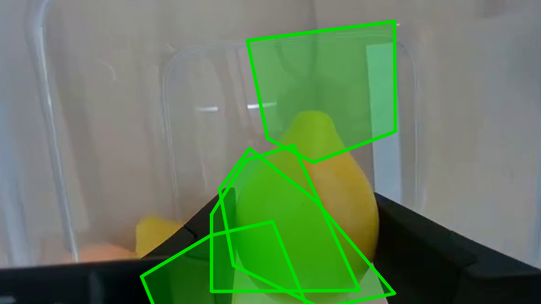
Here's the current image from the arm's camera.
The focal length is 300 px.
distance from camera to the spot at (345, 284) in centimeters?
8.2
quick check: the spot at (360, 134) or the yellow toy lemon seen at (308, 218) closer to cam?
yellow toy lemon seen at (308, 218)
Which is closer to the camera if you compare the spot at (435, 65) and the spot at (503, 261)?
spot at (503, 261)
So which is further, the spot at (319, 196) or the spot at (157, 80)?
spot at (157, 80)
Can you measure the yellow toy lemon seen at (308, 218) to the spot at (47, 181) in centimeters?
16.1
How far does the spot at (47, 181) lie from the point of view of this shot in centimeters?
16.8
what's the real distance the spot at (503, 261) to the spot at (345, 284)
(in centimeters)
3.7
